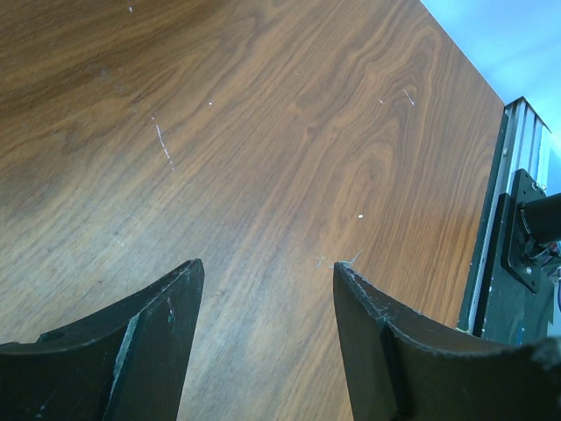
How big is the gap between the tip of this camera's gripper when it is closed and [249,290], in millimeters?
115

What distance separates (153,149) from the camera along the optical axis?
0.825ft

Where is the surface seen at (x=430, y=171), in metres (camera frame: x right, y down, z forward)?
(0.181, -0.052, 0.426)

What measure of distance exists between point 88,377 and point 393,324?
64 millimetres

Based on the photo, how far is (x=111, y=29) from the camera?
0.264m

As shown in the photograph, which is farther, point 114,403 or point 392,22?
point 392,22

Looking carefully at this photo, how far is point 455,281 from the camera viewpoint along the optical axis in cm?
38.5

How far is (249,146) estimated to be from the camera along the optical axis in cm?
29.7

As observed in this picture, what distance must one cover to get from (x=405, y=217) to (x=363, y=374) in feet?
0.992

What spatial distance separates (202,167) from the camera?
10.51 inches

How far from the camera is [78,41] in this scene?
0.810ft

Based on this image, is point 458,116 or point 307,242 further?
point 458,116

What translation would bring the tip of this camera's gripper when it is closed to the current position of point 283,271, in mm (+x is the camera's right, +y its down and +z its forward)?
(6, 22, 128)

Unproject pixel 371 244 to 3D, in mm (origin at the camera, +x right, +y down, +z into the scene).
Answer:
(83, 30, 336)

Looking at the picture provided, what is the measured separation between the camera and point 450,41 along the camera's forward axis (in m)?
0.578

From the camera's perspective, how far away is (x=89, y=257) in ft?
0.688

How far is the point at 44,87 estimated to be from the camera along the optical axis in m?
0.225

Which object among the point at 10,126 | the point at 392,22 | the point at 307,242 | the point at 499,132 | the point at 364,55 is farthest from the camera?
the point at 499,132

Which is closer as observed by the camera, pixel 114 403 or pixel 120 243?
pixel 114 403

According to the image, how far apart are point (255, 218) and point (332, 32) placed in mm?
270

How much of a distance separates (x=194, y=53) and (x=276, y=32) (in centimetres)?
10.6

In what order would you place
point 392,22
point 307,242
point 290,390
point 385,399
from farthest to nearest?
point 392,22 > point 307,242 > point 290,390 > point 385,399

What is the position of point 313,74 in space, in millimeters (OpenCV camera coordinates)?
(29, -149, 368)

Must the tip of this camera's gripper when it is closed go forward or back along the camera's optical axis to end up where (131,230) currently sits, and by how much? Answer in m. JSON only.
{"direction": "forward", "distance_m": 0.079}

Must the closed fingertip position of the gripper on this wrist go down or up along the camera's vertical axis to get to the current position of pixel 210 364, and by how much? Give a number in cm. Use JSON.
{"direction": "down", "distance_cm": 7.6}

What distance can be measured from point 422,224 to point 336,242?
132 mm

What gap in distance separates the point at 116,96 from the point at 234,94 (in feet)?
0.325
